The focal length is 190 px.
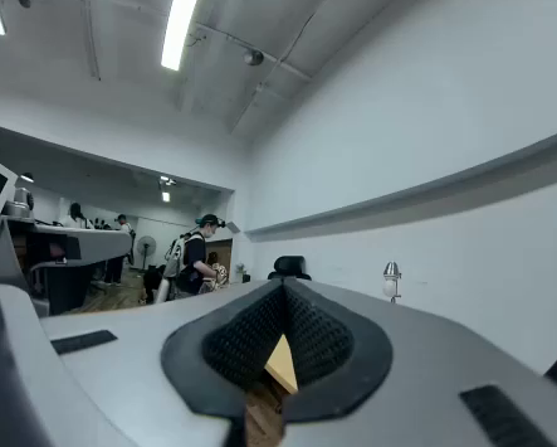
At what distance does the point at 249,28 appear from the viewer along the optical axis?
1.378 metres

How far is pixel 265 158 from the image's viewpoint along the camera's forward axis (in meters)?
2.588

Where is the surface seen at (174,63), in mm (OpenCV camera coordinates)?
(-1122, -1600, 1398)

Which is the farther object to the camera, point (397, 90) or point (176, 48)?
point (176, 48)

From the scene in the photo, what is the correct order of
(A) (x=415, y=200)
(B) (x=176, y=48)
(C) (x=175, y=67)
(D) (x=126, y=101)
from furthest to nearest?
(D) (x=126, y=101)
(C) (x=175, y=67)
(B) (x=176, y=48)
(A) (x=415, y=200)

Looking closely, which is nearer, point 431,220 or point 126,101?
point 431,220

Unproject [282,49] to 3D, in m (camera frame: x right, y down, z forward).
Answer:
(0.031, -1.947, 1.602)

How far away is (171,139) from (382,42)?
2.994 m

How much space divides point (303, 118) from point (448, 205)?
1.638 metres

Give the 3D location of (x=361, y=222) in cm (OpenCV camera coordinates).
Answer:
(60.5, 0.4, 133.0)

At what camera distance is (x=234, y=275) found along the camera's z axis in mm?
2805

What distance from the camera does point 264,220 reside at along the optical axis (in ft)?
7.681

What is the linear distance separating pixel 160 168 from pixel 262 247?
6.142ft

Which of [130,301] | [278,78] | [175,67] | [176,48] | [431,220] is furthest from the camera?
[130,301]

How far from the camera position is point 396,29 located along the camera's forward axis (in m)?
0.852

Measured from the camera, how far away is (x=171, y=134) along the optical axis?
2546 millimetres

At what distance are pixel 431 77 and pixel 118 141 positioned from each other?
3.598 metres

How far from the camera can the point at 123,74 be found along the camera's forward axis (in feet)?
6.509

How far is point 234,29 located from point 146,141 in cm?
200.4

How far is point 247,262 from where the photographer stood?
284.8 cm

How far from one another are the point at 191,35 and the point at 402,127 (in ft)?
7.510

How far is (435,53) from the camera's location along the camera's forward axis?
0.657m

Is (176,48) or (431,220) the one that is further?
(176,48)
